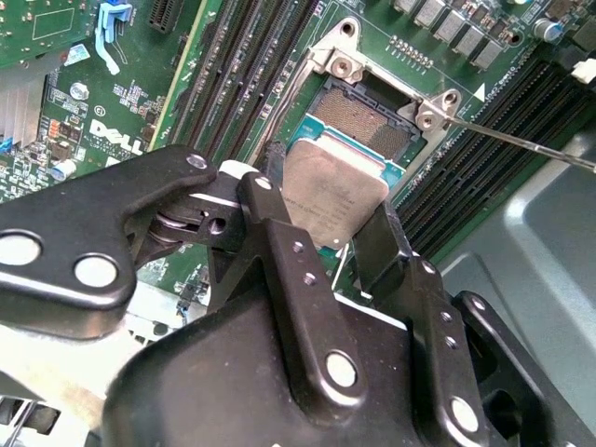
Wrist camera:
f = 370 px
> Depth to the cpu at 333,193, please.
14.1 cm
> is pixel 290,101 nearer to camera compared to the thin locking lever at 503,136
no
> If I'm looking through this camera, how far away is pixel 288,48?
15.4 cm
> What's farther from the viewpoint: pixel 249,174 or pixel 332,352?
pixel 249,174
